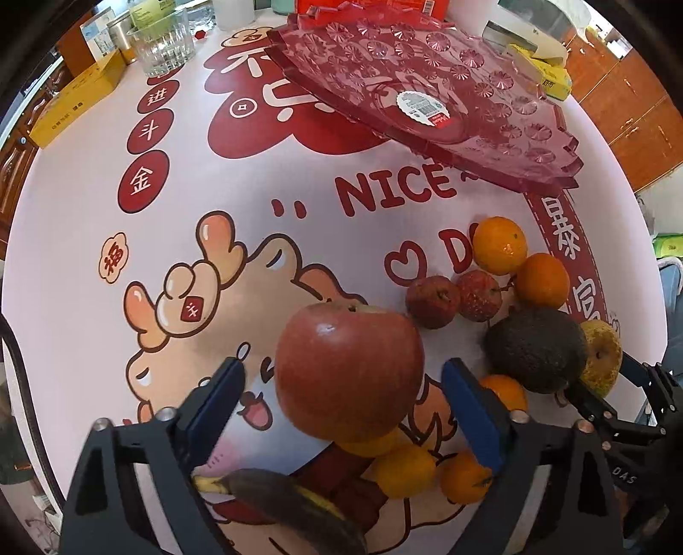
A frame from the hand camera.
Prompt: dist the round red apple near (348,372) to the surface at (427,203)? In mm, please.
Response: Roughly 139 millimeters.

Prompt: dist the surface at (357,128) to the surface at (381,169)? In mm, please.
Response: Roughly 46 millimeters.

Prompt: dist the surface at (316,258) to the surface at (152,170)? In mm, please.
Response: Roughly 162 millimeters.

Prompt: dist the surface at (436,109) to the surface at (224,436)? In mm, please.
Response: Roughly 314 millimeters.

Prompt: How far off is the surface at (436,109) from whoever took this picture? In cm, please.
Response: About 19.6 centimeters from the camera.

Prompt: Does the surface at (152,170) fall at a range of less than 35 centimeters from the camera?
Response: Yes.

